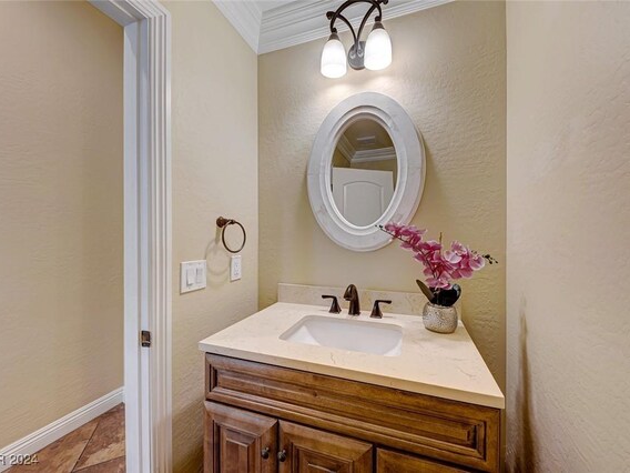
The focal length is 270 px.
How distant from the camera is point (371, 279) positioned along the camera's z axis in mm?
1296

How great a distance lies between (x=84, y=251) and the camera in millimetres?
1741

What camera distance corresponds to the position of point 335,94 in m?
1.37

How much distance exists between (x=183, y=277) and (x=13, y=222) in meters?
1.07

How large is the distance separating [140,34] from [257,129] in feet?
2.13

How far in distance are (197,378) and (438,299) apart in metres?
1.05

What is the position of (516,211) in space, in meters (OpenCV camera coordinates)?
(0.77, -0.10, 0.97)

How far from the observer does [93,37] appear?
1783 millimetres

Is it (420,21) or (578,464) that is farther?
(420,21)

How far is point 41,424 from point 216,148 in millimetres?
1760

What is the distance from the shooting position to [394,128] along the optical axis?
1235 millimetres

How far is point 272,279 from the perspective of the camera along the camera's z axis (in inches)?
59.6

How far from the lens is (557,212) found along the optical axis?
662 millimetres

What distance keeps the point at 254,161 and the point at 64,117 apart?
45.1 inches

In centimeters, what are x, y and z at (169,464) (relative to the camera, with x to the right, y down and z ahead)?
(-53, 84, 102)

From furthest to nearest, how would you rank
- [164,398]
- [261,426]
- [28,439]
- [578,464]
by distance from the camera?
[28,439] > [164,398] > [261,426] > [578,464]

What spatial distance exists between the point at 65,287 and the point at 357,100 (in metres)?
1.95

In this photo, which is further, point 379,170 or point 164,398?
point 379,170

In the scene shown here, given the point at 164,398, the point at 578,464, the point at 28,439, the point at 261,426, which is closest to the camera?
the point at 578,464

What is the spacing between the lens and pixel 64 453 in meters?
1.51

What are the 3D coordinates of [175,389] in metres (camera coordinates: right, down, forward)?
(-0.53, 0.59, 1.06)

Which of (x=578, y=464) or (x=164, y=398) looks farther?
(x=164, y=398)

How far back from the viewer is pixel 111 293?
190 cm
